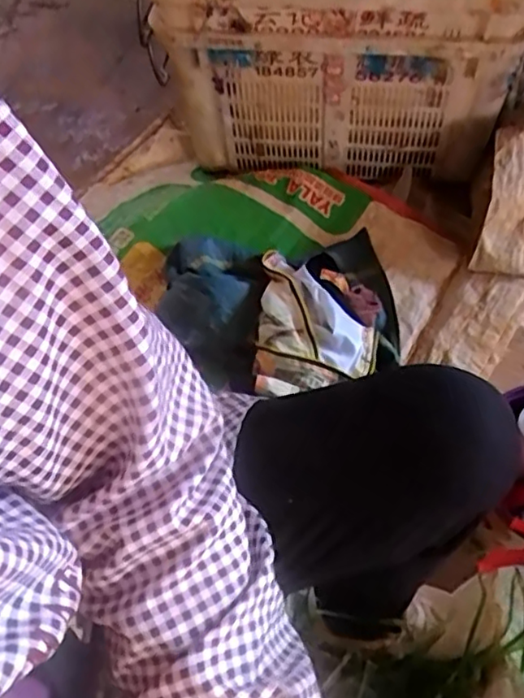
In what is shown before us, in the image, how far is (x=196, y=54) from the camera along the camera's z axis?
98.1 cm

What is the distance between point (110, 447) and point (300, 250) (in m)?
0.858

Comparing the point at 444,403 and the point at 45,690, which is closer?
the point at 45,690

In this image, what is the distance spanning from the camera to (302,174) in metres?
1.167

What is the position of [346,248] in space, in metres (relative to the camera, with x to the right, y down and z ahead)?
(0.158, -0.190, 1.123)

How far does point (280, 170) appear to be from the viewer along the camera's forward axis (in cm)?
118.0

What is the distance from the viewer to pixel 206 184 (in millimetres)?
1246

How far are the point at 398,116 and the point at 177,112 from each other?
52.3 centimetres

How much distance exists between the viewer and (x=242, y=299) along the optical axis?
101.8 cm

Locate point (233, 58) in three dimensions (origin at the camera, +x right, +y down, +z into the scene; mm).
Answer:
(-48, -487, 982)

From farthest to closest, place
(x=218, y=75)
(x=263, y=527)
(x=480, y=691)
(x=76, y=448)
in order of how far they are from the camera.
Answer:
(x=218, y=75) > (x=480, y=691) > (x=263, y=527) > (x=76, y=448)

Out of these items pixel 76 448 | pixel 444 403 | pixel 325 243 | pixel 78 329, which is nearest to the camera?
pixel 78 329

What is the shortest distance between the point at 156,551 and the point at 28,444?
0.106 metres

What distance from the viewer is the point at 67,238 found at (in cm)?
24.7

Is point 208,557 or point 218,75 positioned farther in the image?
point 218,75

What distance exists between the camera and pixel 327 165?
1226 millimetres

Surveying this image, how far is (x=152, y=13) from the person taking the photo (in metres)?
0.979

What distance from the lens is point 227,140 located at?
3.859ft

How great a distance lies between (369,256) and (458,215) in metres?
0.240

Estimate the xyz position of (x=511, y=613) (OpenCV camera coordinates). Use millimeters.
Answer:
(312, 329, 780)

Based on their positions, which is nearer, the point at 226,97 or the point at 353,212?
the point at 226,97

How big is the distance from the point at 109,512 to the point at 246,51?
0.846m

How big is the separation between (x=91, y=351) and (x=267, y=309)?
70.2 centimetres
